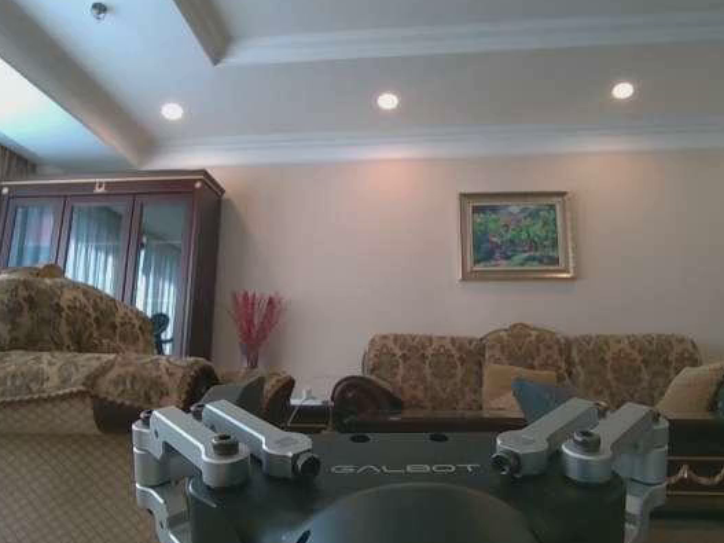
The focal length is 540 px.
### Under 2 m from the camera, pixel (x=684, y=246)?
No

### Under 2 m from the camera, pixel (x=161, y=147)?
No

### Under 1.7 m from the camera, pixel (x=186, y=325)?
No

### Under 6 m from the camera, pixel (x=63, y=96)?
Yes

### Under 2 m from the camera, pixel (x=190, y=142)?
No

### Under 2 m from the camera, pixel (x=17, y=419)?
Yes

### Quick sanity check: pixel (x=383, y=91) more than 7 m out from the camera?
No

